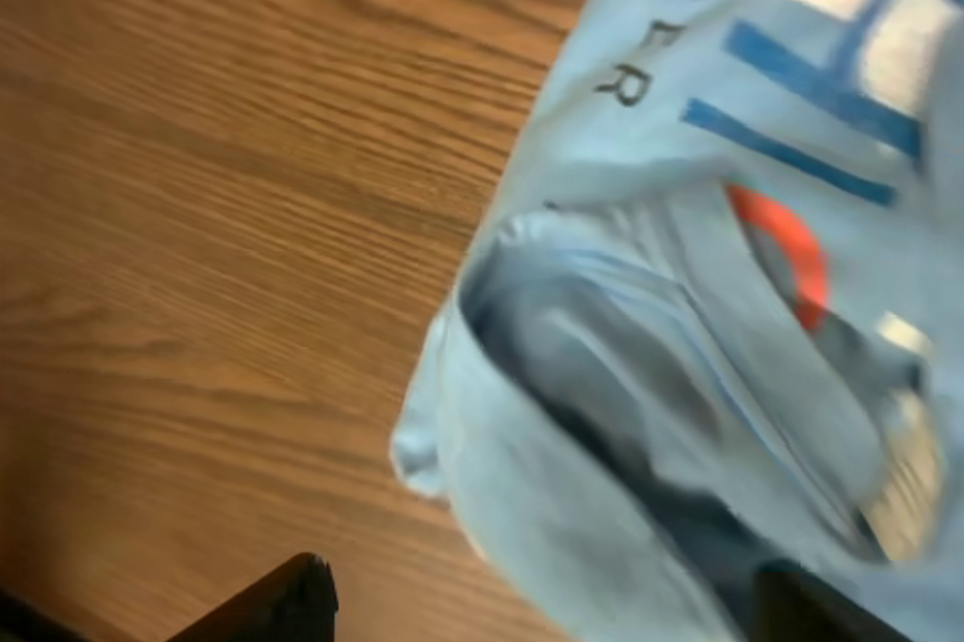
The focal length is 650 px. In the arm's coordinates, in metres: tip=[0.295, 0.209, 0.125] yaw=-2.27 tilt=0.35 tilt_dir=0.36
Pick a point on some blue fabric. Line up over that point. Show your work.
Blue fabric: pixel (650, 433)
Where the gripper would land: (629, 421)
Error right in the image ≈ 0.006 m
Error up in the image ≈ -0.002 m
Image right, in the arm's axes = (cos(yaw), sin(yaw)) = (cos(-2.27), sin(-2.27)) = (-0.644, -0.765)
Image up, in the arm's axes = (-sin(yaw), cos(yaw)) = (0.765, -0.644)
Move = error right × image right + error up × image up = 0.006 × (-0.644, -0.765) + (-0.002) × (0.765, -0.644) = (-0.005, -0.003) m
Goal = tip + move = (0.295, 0.209) + (-0.005, -0.003) = (0.290, 0.206) m
Length of the move = √((-0.005)² + (-0.003)²) = 0.006 m
Lined up to begin with (within 0.02 m)? 0.006 < 0.02, so yes
